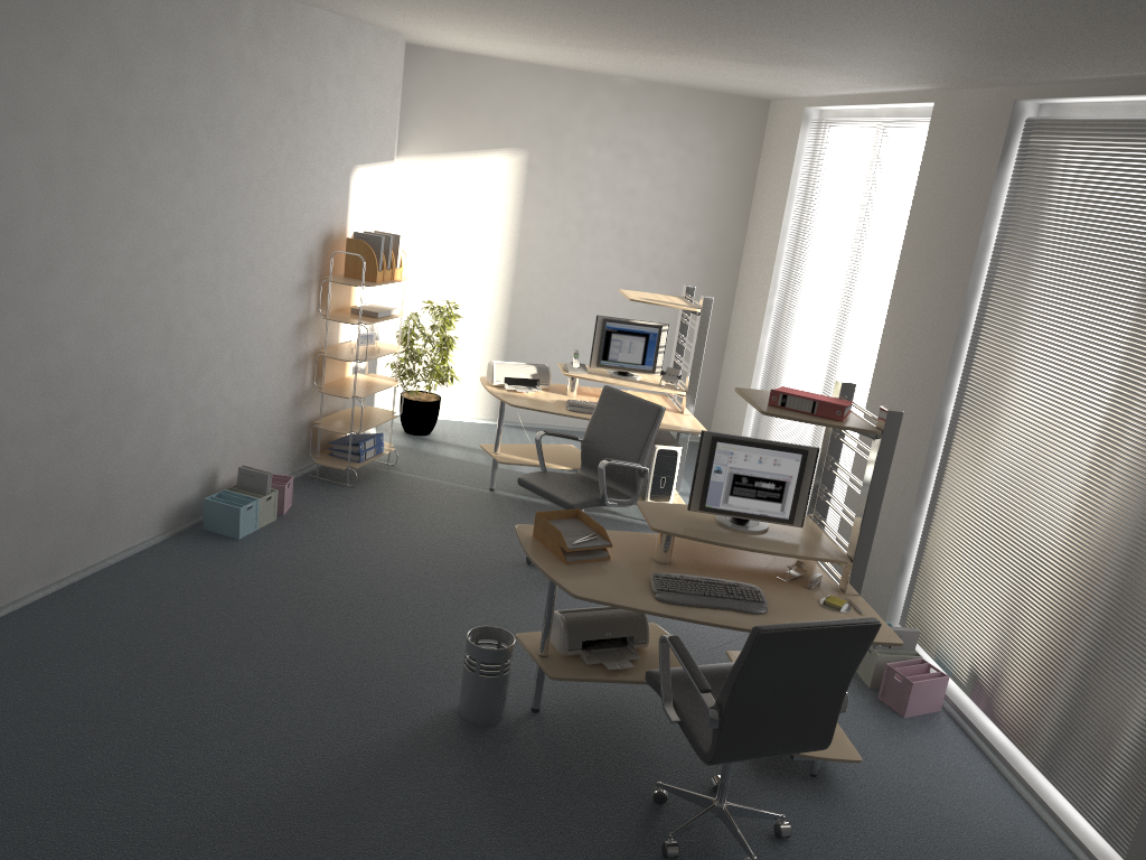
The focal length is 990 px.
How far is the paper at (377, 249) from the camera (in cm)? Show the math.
Edge pixels: (354, 232), (381, 270)
Real span ≈ 31.2 cm
Apparent span = sqrt((381 - 354)^2 + (270 - 232)^2) = 47 px
Distance from the camera = focal length * real span / apparent span = 990 * 31.2 / 47 = 657.2 cm
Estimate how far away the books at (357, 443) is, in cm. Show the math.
Edge pixels: (329, 444), (383, 442)
Real span ≈ 38.2 cm
Apparent span = sqrt((383 - 329)^2 + (444 - 442)^2) = 54 px
Distance from the camera = focal length * real span / apparent span = 990 * 38.2 / 54 = 700.3 cm
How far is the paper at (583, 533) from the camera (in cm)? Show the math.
Edge pixels: (549, 522), (609, 545)
Real span ≈ 28.1 cm
Apparent span = sqrt((609 - 549)^2 + (545 - 522)^2) = 64 px
Distance from the camera = focal length * real span / apparent span = 990 * 28.1 / 64 = 434.7 cm
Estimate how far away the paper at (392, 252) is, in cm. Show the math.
Edge pixels: (379, 231), (396, 268)
Real span ≈ 28.4 cm
Apparent span = sqrt((396 - 379)^2 + (268 - 231)^2) = 41 px
Distance from the camera = focal length * real span / apparent span = 990 * 28.4 / 41 = 685.8 cm
